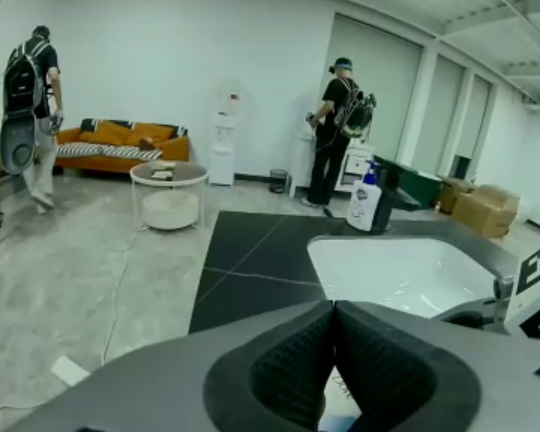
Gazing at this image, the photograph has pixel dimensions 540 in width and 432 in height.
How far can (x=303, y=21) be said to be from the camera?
2.42 m

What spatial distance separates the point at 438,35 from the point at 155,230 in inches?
176.52

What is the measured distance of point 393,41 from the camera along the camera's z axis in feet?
8.42

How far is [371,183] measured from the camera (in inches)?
19.85

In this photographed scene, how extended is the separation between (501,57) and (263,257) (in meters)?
5.23

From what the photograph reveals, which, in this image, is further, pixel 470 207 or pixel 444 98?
pixel 444 98

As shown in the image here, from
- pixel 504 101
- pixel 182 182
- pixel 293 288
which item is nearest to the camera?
pixel 293 288

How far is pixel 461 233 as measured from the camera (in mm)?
571

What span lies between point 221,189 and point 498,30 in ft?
14.97

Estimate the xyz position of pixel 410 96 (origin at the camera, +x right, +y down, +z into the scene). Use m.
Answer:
(2.236, -1.992, 2.956)

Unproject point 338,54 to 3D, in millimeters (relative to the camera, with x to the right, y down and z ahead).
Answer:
(876, -2339, 2706)

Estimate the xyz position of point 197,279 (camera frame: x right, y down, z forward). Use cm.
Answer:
(-45.8, 39.4, 143.3)

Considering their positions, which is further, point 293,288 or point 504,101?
point 504,101

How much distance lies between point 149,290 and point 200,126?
2346 millimetres

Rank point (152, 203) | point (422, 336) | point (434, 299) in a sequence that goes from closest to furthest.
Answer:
point (422, 336), point (434, 299), point (152, 203)

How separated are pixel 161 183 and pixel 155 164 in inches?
15.17

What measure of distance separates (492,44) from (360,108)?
120.72 inches

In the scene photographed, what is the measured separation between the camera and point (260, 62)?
266.2cm

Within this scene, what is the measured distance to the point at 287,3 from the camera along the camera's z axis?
2320 millimetres

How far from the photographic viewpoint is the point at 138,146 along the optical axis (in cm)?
268.2

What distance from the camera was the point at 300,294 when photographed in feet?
1.07

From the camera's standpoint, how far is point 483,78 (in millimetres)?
2665

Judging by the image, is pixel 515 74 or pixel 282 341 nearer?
pixel 282 341
